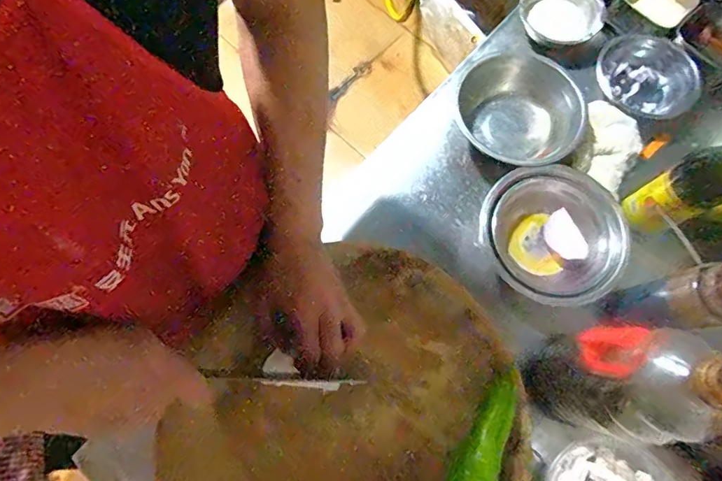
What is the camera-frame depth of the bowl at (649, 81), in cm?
69.1
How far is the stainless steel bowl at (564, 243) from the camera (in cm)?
59.6
